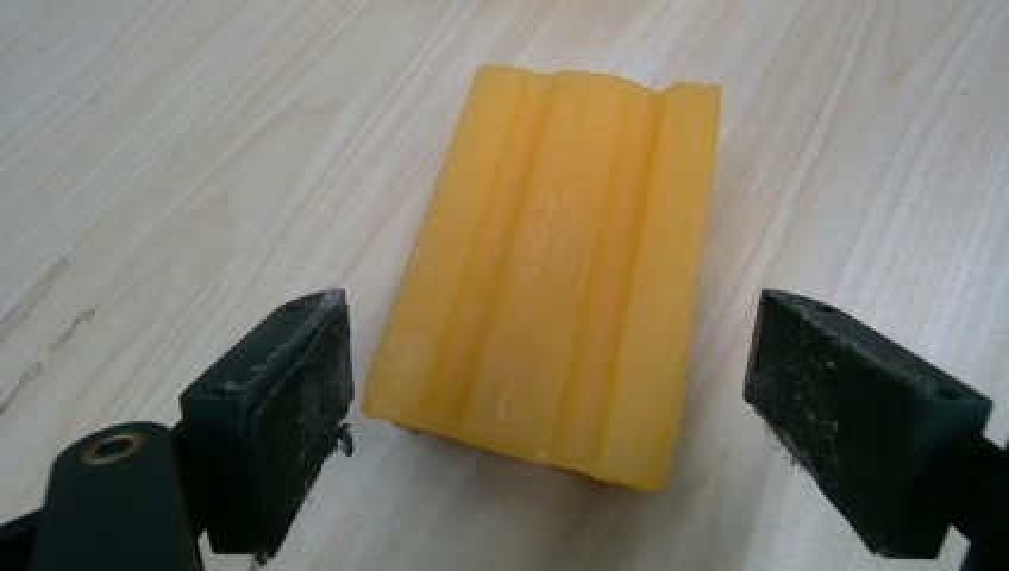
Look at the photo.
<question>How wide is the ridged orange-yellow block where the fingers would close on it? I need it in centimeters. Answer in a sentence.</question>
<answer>My estimate is 6.9 centimetres.</answer>
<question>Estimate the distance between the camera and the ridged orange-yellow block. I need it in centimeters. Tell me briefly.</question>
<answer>Approximately 11.8 centimetres.</answer>
